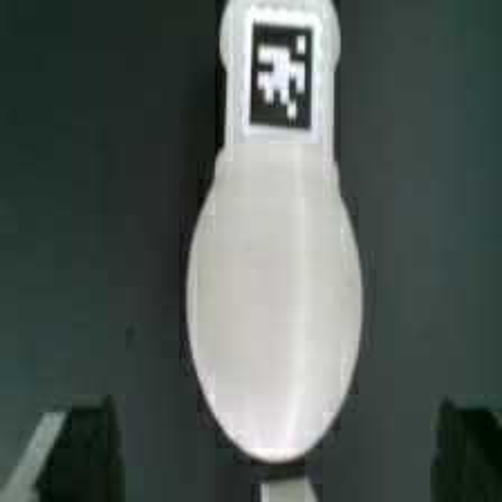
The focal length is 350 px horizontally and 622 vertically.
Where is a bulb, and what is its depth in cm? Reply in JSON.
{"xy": [274, 299], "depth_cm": 10.0}
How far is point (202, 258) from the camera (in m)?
0.110
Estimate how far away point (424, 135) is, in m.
0.162
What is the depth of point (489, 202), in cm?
16.3
